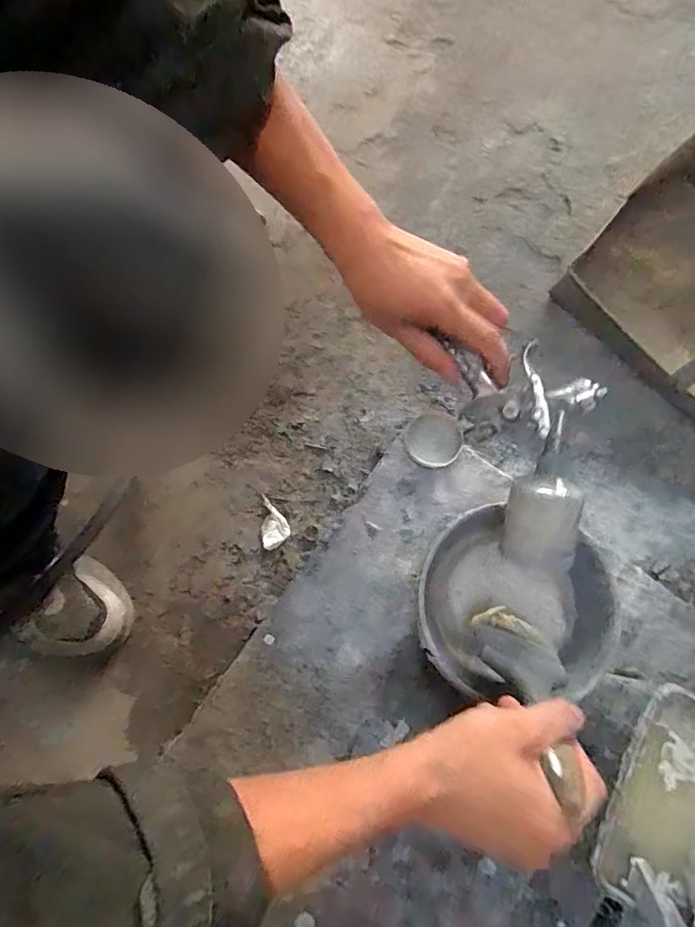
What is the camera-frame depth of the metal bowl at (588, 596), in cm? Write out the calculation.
Edges: (417, 602), (618, 603)
True size parallel to the image plane ≈ 19.1 cm
Size in the image = √((618 − 417)² + (603 − 602)²) = 201 px
Focal length ≈ 500 px
Distance from the camera = focal length × true size ÷ size in the image = 500 × 19.1 ÷ 201 = 47.5 cm
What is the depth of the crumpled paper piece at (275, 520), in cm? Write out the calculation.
Edges: (267, 498), (264, 550)
True size parallel to the image plane ≈ 6.1 cm
Size in the image = √((267 − 264)² + (550 − 498)²) = 52 px
Distance from the camera = focal length × true size ÷ size in the image = 500 × 6.1 ÷ 52 = 58.7 cm
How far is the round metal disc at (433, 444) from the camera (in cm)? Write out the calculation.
Edges: (403, 440), (463, 440)
True size parallel to the image plane ≈ 6.4 cm
Size in the image = 463 − 403 = 60 px
Distance from the camera = focal length × true size ÷ size in the image = 500 × 6.4 ÷ 60 = 53.3 cm
